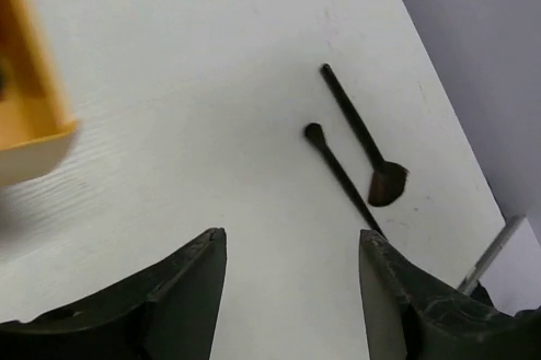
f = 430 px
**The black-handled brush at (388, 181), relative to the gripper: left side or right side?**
right

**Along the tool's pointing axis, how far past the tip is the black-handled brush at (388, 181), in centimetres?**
26.7

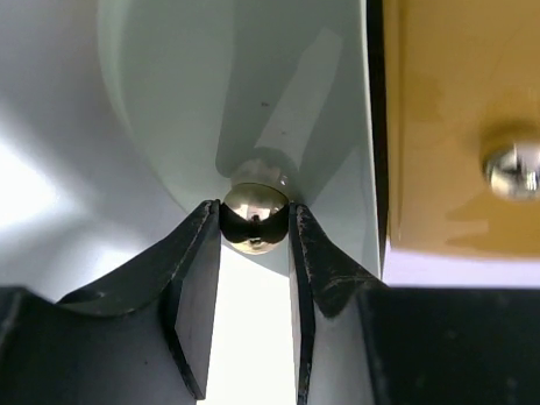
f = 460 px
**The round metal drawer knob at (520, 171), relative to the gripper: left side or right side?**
right

